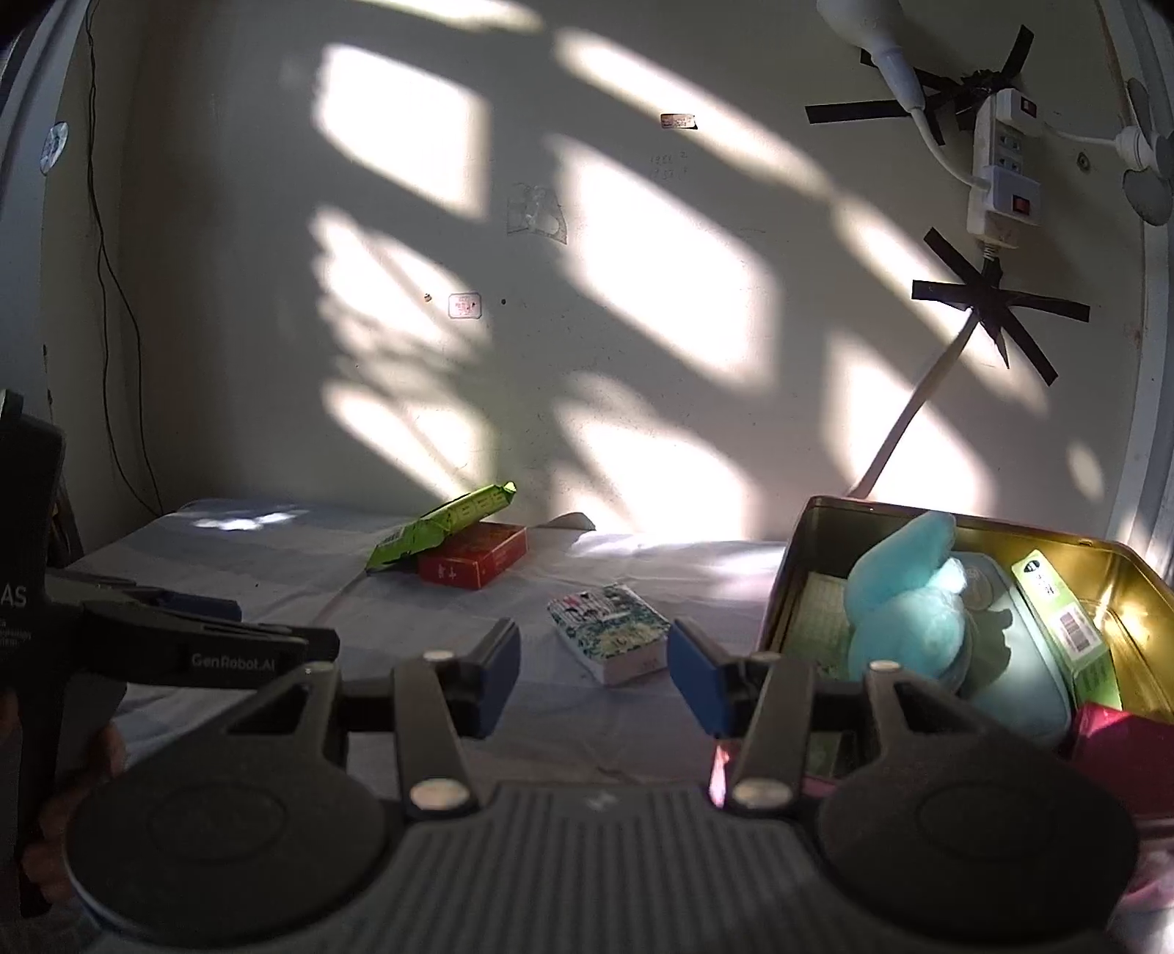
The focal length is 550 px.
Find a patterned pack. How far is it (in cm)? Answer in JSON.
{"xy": [613, 638], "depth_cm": 30.2}
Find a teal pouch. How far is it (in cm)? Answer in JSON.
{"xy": [1020, 660], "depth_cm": 22.6}
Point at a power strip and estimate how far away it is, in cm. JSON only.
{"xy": [1001, 169], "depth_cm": 29.3}
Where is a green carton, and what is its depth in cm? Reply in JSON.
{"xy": [1063, 624], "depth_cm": 23.5}
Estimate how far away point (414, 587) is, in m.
0.400
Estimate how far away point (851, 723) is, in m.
0.082
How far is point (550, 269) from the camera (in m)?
0.448
